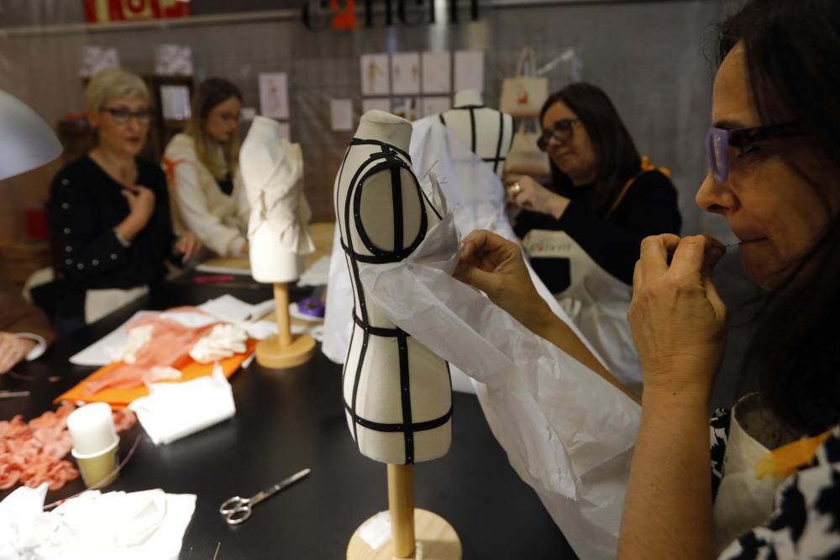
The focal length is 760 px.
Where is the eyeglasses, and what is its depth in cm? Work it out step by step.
Location: (742, 143)
Opposite edges: (706, 157), (797, 122)
Size in pixels = sqrt((797 - 706)^2 + (157 - 122)^2) = 97 px
True size ≈ 9.0 cm
Depth = focal length * true size / size in pixels = 760 * 9.0 / 97 = 70.5 cm
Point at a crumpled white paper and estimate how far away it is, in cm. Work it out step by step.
Location: (185, 406)
Opposite edges: (138, 420), (232, 392)
Size in pixels = sqrt((232 - 138)^2 + (420 - 392)^2) = 98 px
True size ≈ 14.2 cm
Depth = focal length * true size / size in pixels = 760 * 14.2 / 98 = 110.1 cm
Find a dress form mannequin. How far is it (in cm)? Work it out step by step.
Location: (276, 231)
Opposite edges: (268, 118), (288, 367)
Size in pixels = sqrt((288 - 268)^2 + (367 - 118)^2) = 250 px
True size ≈ 44.5 cm
Depth = focal length * true size / size in pixels = 760 * 44.5 / 250 = 135.3 cm
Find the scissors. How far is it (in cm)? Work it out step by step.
Location: (245, 505)
Opposite edges: (223, 516), (311, 469)
Size in pixels = sqrt((311 - 223)^2 + (516 - 469)^2) = 100 px
True size ≈ 12.3 cm
Depth = focal length * true size / size in pixels = 760 * 12.3 / 100 = 93.5 cm
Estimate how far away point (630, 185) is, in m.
1.56
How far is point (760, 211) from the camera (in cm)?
70.9
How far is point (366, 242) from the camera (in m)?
0.79
